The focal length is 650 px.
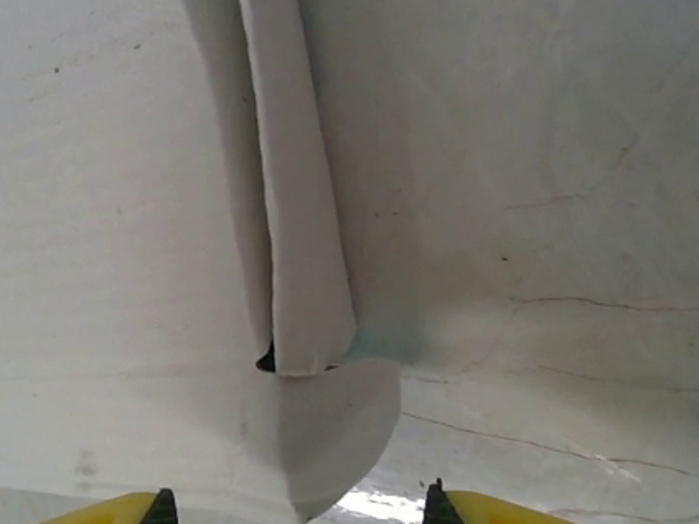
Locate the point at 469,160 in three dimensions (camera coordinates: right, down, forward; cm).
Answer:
(2.0, -1.7, 11.2)

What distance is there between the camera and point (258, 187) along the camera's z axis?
0.097 m

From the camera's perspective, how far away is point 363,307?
0.409ft

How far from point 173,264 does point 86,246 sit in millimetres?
19

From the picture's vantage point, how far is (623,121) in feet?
0.335

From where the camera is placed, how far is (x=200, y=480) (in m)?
0.109

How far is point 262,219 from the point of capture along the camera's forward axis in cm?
9.7

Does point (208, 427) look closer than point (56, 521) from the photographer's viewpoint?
No

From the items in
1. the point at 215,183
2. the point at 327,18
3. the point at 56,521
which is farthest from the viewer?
the point at 327,18

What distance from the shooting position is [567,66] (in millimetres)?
104

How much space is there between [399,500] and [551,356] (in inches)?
1.69

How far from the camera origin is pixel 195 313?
0.334 ft

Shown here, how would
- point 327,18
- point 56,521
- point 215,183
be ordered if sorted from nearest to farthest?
point 56,521
point 215,183
point 327,18

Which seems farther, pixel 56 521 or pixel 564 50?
pixel 564 50

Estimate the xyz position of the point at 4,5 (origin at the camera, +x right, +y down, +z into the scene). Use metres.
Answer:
(-0.059, -0.044, 0.106)

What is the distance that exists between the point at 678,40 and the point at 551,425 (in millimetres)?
63

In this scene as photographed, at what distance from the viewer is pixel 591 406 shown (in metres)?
0.111

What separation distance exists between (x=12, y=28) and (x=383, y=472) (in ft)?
0.349

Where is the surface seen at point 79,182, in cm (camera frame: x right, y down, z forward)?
(-4.5, -1.4, 10.6)

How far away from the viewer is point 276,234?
0.096 meters

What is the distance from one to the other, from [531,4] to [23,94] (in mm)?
85
